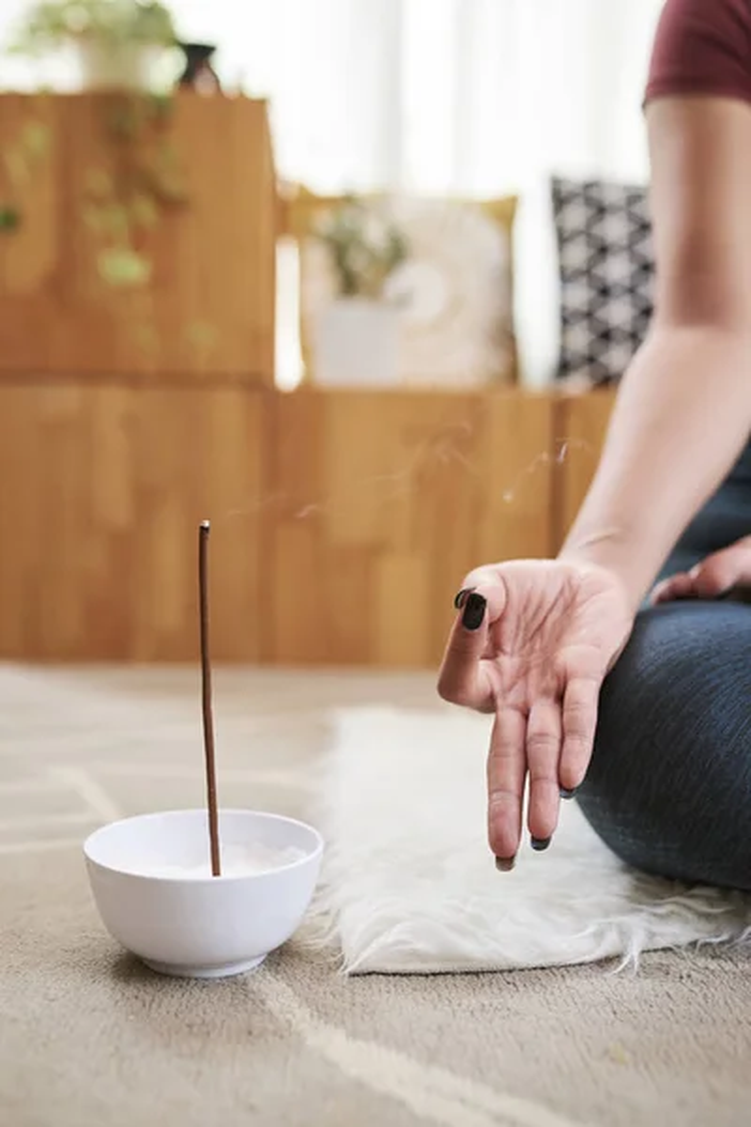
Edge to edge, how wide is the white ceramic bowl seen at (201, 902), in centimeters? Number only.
11.4
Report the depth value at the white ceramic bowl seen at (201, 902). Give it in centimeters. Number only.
98.9
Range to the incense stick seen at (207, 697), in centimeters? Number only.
101.2
